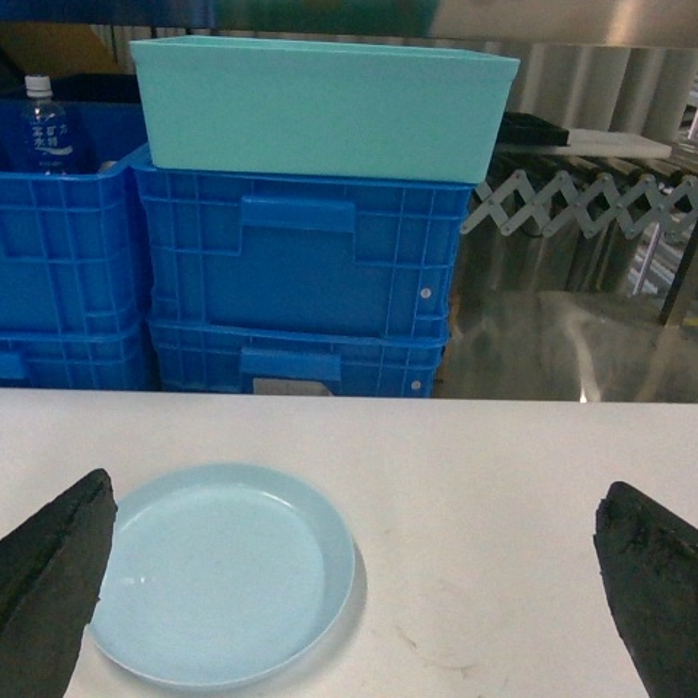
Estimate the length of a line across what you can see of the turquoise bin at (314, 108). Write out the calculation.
Physical size ≈ 30.1 cm
Edge pixels: (143, 100), (500, 117)
Size in the image = sqrt((500 - 143)^2 + (117 - 100)^2) = 357 px
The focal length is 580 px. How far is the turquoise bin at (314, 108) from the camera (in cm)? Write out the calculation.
Distance = focal length * physical size / size in the image = 580 * 30.1 / 357 = 48.9 cm
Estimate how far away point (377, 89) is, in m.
0.478
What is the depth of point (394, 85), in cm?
47.6
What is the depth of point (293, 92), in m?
0.481
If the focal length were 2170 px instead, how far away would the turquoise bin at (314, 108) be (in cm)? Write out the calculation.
Distance = focal length * physical size / size in the image = 2170 * 30.1 / 357 = 183.0 cm
